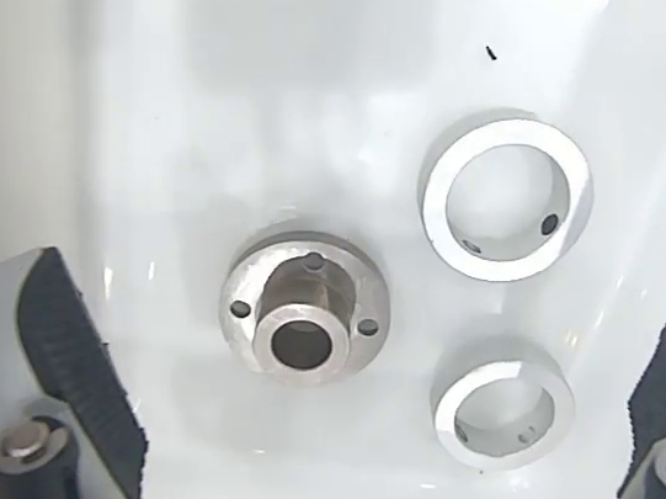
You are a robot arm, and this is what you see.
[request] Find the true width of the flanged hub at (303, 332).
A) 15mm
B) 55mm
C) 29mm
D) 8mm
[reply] B
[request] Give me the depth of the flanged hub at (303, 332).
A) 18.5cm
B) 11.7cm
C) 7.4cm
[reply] A
